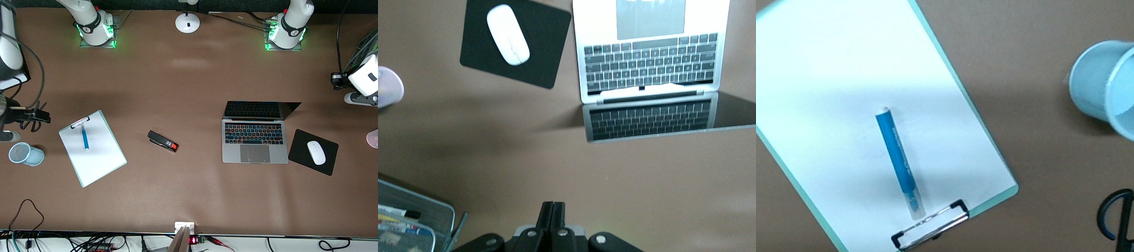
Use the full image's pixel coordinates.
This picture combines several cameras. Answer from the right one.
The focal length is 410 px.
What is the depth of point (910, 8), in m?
0.417
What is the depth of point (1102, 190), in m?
0.467
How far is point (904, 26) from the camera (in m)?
0.422
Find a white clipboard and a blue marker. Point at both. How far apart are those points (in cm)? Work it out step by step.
White clipboard: pixel (825, 82), depth ~ 43.7 cm
Blue marker: pixel (899, 162), depth ~ 44.5 cm
Difference in the image plane ~ 11.7 cm
Depth difference = 44.5 - 43.7 = 0.8 cm
Distance = sqrt(difference in the image plane**2 + depth difference**2) = sqrt(11.7**2 + 0.8**2) = 11.7 cm
